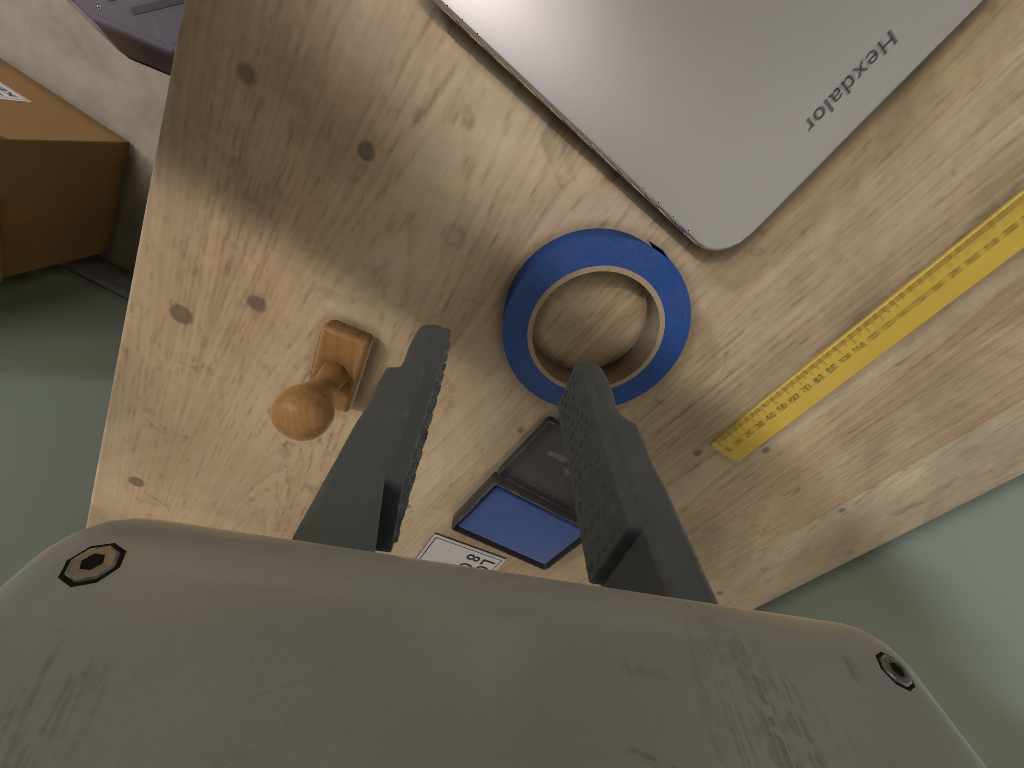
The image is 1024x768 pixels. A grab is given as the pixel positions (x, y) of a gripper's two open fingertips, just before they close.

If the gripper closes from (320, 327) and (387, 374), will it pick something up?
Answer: No

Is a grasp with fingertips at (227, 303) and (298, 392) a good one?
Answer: No

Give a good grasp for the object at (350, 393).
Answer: [[270, 379], [360, 413]]

